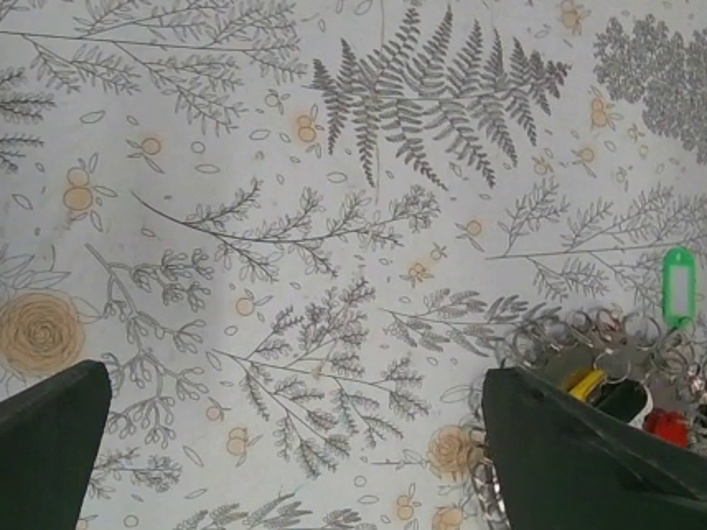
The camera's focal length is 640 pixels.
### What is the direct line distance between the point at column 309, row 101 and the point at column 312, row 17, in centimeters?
4.4 centimeters.

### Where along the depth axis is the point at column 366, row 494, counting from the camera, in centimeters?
33.3 centimeters.

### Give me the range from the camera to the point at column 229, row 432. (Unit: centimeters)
31.0 centimeters.

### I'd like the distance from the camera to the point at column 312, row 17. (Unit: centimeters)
33.4 centimeters.

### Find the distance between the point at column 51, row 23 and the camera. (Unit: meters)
0.291 meters.

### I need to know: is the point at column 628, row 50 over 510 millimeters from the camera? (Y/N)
N.

